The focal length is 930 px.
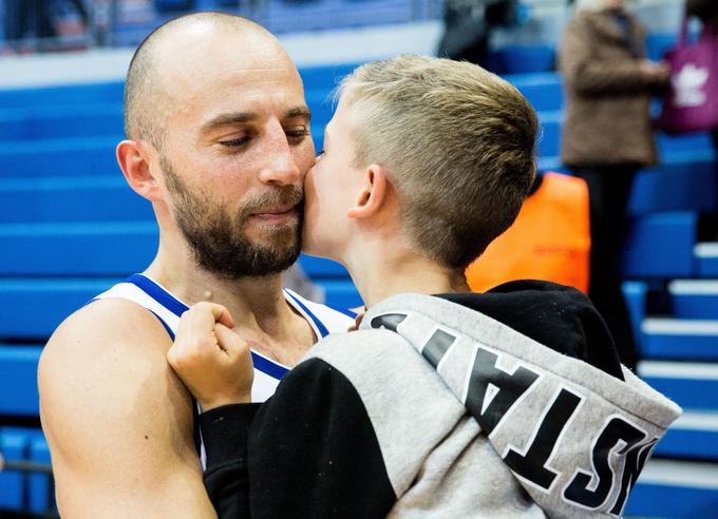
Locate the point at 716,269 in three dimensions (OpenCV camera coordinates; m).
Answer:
(1.63, 0.05, 4.22)

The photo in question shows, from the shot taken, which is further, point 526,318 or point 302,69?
point 302,69

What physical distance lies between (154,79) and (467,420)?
74cm

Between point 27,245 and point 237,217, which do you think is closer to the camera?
point 237,217

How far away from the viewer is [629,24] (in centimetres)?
390

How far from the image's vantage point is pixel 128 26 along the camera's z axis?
25.2 ft

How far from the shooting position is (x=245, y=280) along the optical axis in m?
1.51

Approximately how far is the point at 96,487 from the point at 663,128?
326 cm

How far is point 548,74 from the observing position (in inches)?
220

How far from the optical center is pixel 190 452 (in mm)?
1229

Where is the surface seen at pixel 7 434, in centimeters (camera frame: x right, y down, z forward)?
(-162, 81, 429)

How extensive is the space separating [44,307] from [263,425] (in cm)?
385

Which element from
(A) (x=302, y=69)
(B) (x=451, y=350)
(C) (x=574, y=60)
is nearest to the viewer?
(B) (x=451, y=350)

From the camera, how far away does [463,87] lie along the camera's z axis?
125cm

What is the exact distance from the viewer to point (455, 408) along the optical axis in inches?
43.1

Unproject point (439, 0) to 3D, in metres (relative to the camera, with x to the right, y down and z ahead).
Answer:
(0.57, -1.83, 6.56)

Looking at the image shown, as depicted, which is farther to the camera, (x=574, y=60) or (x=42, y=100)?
(x=42, y=100)

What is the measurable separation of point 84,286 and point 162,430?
359 centimetres

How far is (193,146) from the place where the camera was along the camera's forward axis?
55.4 inches

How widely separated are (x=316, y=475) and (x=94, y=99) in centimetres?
637

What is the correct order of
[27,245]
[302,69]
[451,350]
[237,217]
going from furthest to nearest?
[302,69], [27,245], [237,217], [451,350]

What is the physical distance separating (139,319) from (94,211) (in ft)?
14.2

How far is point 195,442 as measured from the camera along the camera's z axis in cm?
126
